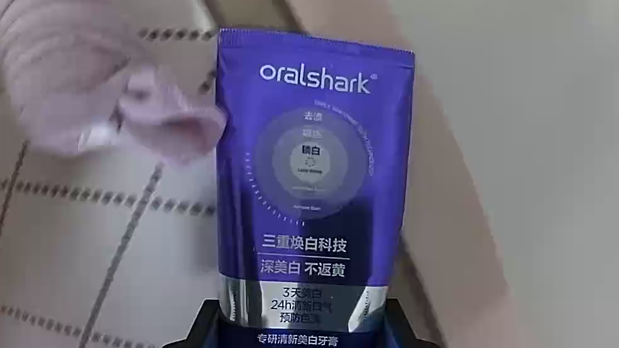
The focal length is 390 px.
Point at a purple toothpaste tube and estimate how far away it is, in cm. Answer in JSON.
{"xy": [312, 223], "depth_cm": 9.2}
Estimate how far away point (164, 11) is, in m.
0.099
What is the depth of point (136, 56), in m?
0.098
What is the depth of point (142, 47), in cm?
10.1
